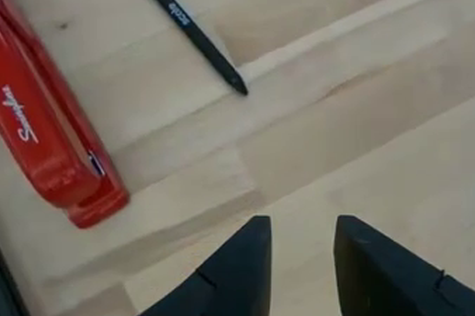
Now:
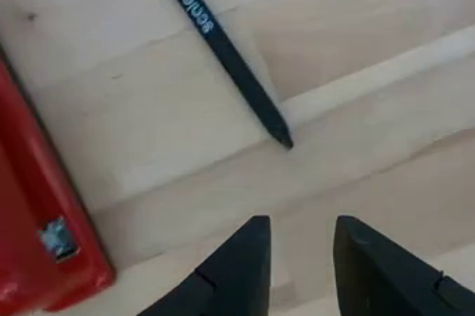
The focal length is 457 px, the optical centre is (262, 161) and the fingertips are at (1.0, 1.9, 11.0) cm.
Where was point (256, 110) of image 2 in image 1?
[222, 73]
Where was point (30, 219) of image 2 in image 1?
[77, 139]
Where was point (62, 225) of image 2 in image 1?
[92, 155]
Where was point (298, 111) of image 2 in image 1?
[248, 73]
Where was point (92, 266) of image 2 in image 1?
[113, 189]
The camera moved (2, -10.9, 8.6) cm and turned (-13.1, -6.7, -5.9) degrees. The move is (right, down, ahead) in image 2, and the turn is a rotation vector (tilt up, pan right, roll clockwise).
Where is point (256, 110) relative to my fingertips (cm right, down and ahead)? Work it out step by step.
Match in image 1: (222, 73)
Lens distortion: small
Without the rotation = (222, 73) rotated by (13.1, 6.7, 5.9) degrees = (290, -43)
Shift in y = -43 - 110 = -153 px
Pixels from centre = -43 - 161 = -204 px
Depth = (focal length * move down - pixels from centre * move ahead) / shift = (457 * (-10.9) - (-204) * 8.6) / (-153) = (-4981.3 - (-1754.4)) / (-153) = -3226.9 / (-153) = 21.1 cm
Right of the camera = (x - centre x) * depth / focal length = (256 - 262) * 21.1 / 457 = -0.3 cm
Down from the camera = (y - centre y) * depth / focal length = (110 - 161) * 21.1 / 457 = -2.4 cm
From the fingertips = (right, down, depth) - fingertips = (-0.3, -2.4, 21.1) - (1.0, 1.9, 11.0) = (-1.3, -4.3, 10.1) cm
Between the fingers? no
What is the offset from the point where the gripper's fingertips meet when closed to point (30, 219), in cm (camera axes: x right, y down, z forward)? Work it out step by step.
Match in image 1: (77, 139)
Lens distortion: small
Without the rotation = (77, 139) rotated by (13.1, 6.7, 5.9) degrees = (139, 18)
Shift in y = 18 - 219 = -201 px
Pixels from centre = 18 - 161 = -143 px
Depth = (focal length * move down - pixels from centre * move ahead) / shift = (457 * (-10.9) - (-143) * 8.6) / (-201) = (-4981.3 - (-1229.8)) / (-201) = -3751.5 / (-201) = 18.7 cm
Right of the camera = (x - centre x) * depth / focal length = (30 - 262) * 18.7 / 457 = -9.5 cm
Down from the camera = (y - centre y) * depth / focal length = (219 - 161) * 18.7 / 457 = 2.4 cm
From the fingertips = (right, down, depth) - fingertips = (-9.5, 2.4, 18.7) - (1.0, 1.9, 11.0) = (-10.5, 0.5, 7.7) cm
Between the fingers? no
